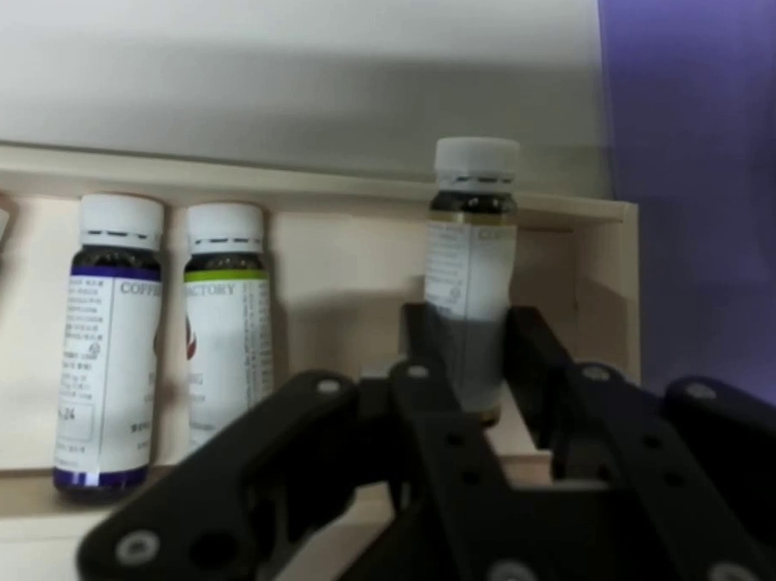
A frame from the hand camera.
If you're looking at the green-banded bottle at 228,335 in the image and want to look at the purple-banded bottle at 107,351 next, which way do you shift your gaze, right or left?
left
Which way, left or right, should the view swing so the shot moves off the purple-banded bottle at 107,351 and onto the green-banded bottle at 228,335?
right
